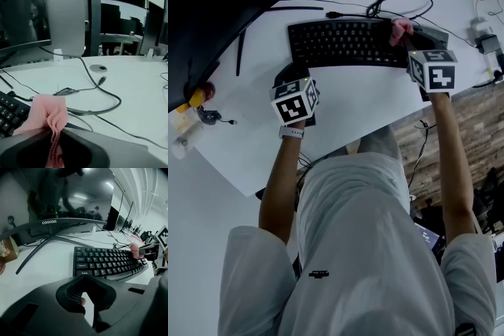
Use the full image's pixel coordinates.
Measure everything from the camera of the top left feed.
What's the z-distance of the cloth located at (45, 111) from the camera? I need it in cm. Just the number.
10.4
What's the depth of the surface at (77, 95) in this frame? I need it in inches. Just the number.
8.6
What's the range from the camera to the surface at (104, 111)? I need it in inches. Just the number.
6.4
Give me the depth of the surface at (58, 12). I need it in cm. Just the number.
25.3
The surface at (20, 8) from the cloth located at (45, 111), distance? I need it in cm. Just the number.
26.4
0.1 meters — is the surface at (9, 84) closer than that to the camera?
No.
